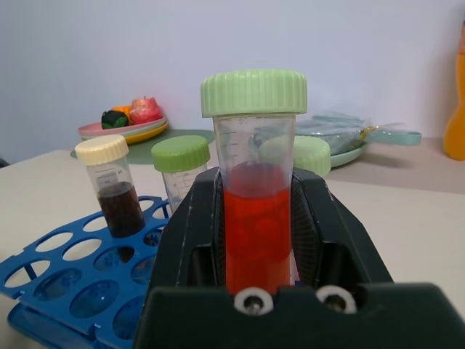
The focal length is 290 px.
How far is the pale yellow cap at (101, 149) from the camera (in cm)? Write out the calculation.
Actual size ~ 3.4 cm
Edge pixels: (77, 157), (125, 143)
Apparent size = sqrt((125 - 77)**2 + (157 - 143)**2) = 50 px
Distance = focal length * actual size / apparent size = 290 * 3.4 / 50 = 19.7 cm
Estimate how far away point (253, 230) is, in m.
0.090
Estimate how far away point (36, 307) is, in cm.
16.1
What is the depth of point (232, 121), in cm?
7.9
